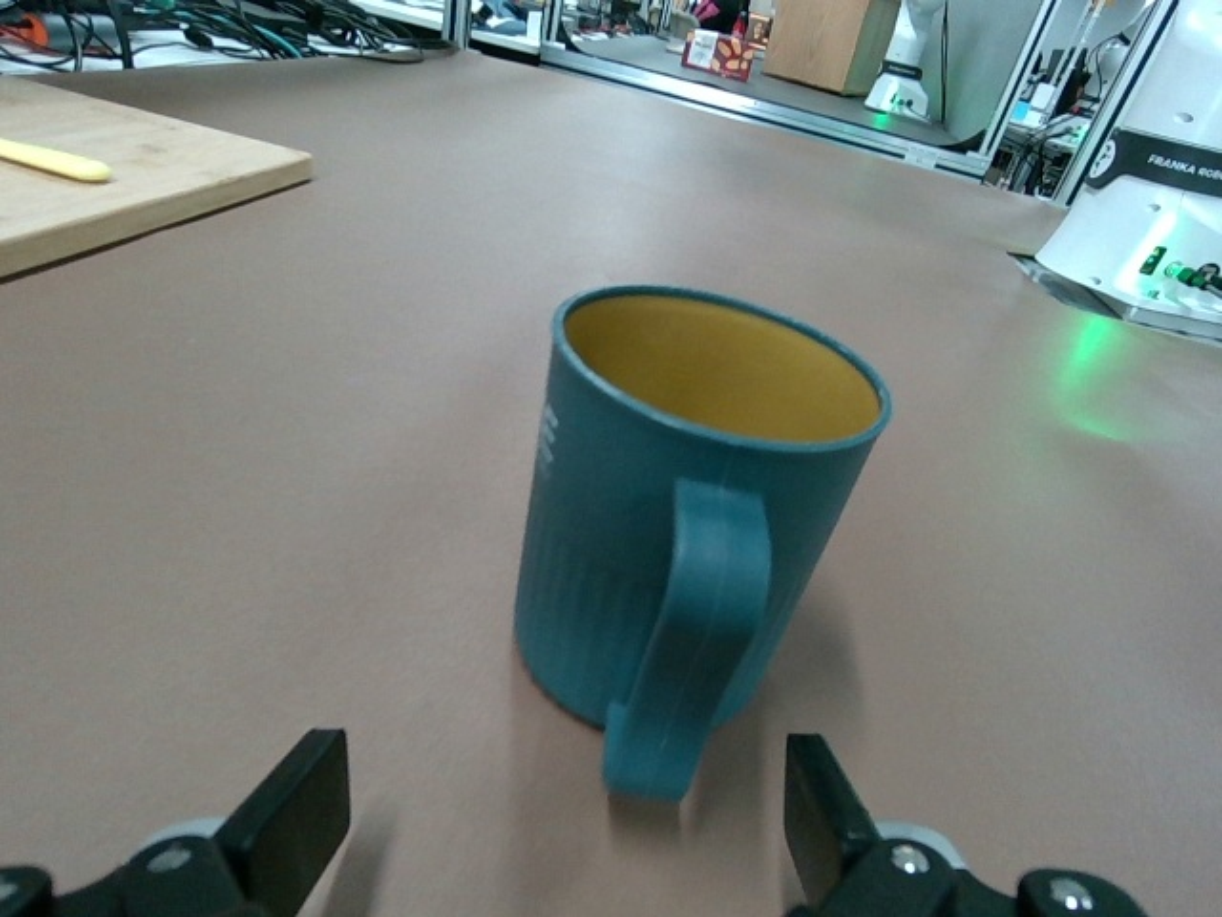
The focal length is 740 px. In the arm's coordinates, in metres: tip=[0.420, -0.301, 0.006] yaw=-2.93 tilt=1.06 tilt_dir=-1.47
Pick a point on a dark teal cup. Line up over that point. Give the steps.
Dark teal cup: at (676, 549)
Going straight down, the gripper lands at: (560, 788)
Gap right in the picture: about 0.010 m
Gap up in the picture: about 0.000 m
Picture right, in the arm's axes = (cos(yaw), sin(yaw)) = (cos(-2.93), sin(-2.93)) = (-0.978, -0.210)
Picture up, in the arm's axes = (-sin(yaw), cos(yaw)) = (0.210, -0.978)
Move = gap right * picture right + gap up * picture up = 0.010 * (-0.978, -0.210) + 0.000 * (0.210, -0.978) = (-0.010, -0.002) m
Goal = tip + move = (0.420, -0.301) + (-0.010, -0.002) = (0.410, -0.303) m
Length of the move = sqrt((-0.010)^2 + (-0.002)^2) = 0.010 m
Lined up already (within 0.02 m)? 0.010 < 0.02, so yes
